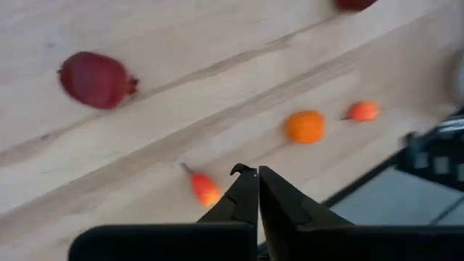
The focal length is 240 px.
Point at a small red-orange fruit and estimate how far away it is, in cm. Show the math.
Location: (204, 190)
Endpoints: (191, 187), (208, 177)
Span in the image = √((208 - 191)² + (187 - 177)²) = 20 px
True span ≈ 2.0 cm
Depth = focal length × true span / span in the image = 240 × 2.0 / 20 = 24.0 cm
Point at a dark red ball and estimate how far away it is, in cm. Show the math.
Location: (96, 80)
Endpoints: (88, 106), (105, 56)
Span in the image = √((105 - 88)² + (106 - 56)²) = 53 px
True span ≈ 4.0 cm
Depth = focal length × true span / span in the image = 240 × 4.0 / 53 = 18.1 cm
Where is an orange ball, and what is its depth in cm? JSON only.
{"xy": [304, 126], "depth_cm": 26.9}
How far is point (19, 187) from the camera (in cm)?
19.7
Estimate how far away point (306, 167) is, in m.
0.312
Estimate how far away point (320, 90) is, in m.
0.296
